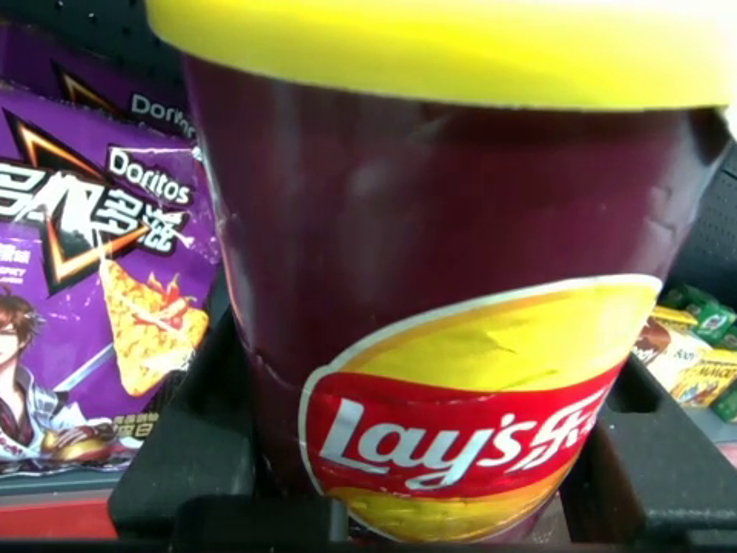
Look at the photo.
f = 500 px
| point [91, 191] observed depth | 11.2 in |
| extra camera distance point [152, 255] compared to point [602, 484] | 9.1 in |
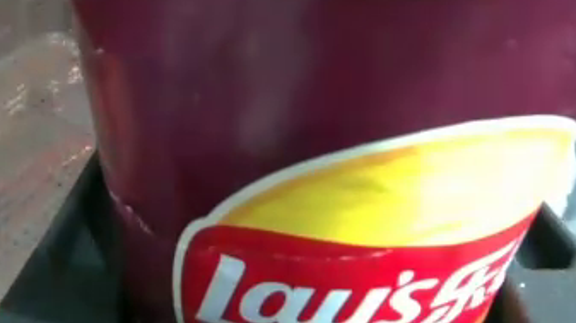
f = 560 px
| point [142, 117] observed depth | 2.3 in |
